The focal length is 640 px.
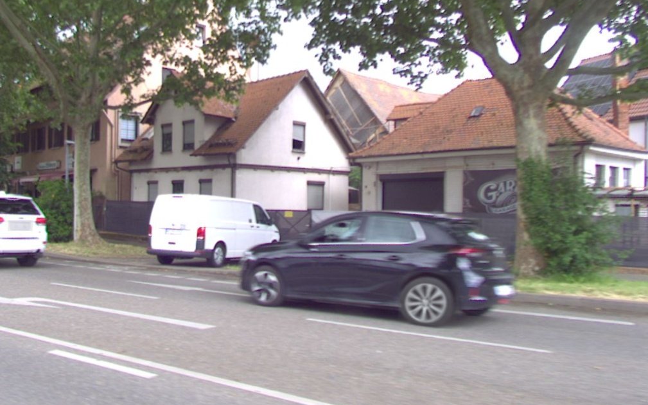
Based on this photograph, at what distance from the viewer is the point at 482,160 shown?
25144mm

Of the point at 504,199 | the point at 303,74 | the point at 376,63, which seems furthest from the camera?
the point at 303,74

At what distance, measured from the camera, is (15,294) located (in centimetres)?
965

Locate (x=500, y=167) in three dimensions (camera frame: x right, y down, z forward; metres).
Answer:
(6.34, -1.24, 24.55)

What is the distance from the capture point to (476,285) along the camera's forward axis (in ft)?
25.9

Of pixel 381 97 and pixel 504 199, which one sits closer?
pixel 504 199

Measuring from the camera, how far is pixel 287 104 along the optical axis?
92.5 feet

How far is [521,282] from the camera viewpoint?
7.68 metres

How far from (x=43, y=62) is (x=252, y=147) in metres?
9.80

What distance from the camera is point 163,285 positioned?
473 inches

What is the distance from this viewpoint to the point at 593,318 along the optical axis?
9413mm

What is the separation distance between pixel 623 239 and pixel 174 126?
64.7 feet

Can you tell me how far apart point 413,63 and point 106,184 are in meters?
18.5

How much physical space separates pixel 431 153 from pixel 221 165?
8.46 meters

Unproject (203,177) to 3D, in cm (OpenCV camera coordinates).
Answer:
(-525, -106, 2726)

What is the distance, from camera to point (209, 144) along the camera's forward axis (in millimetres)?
26796

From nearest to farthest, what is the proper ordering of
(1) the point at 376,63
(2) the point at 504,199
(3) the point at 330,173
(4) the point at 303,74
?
(1) the point at 376,63 < (2) the point at 504,199 < (4) the point at 303,74 < (3) the point at 330,173

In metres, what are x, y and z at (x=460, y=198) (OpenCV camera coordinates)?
(5.17, -0.17, 25.73)

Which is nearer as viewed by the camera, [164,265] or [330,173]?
[164,265]

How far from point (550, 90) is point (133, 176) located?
2162 centimetres

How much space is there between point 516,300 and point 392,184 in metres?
20.6

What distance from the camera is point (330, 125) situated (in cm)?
3051
